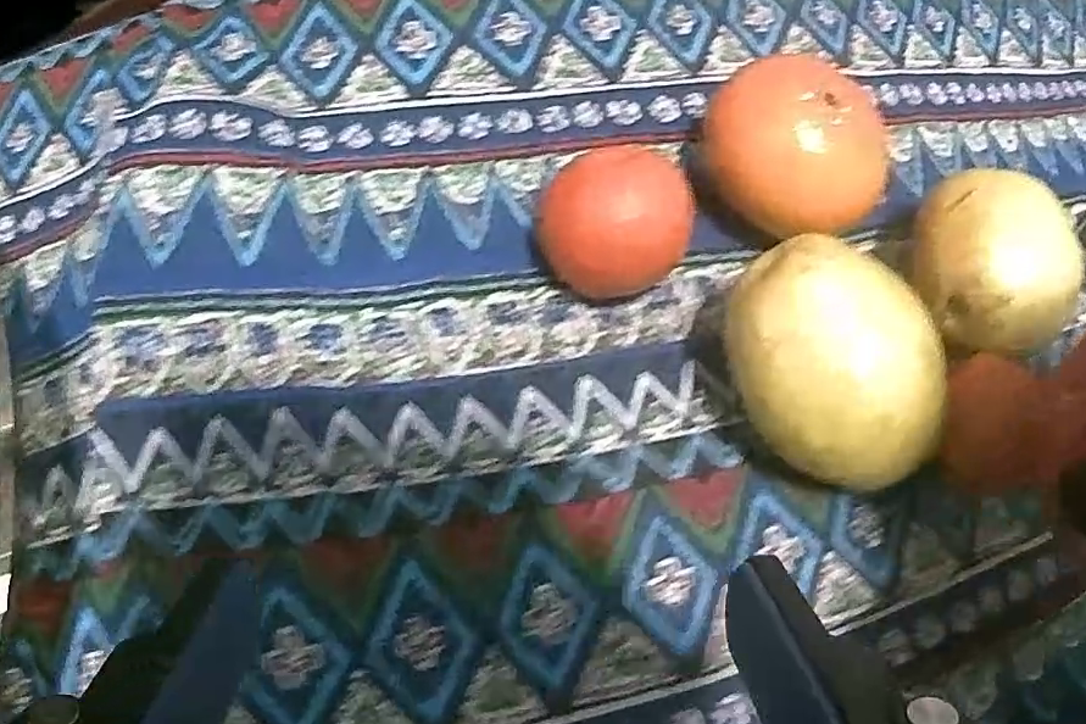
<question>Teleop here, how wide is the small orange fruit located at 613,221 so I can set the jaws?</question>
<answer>The small orange fruit located at 613,221 has a width of 4.8 centimetres.</answer>
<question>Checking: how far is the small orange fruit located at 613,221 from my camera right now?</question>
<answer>The range from the camera to the small orange fruit located at 613,221 is 20.4 centimetres.</answer>
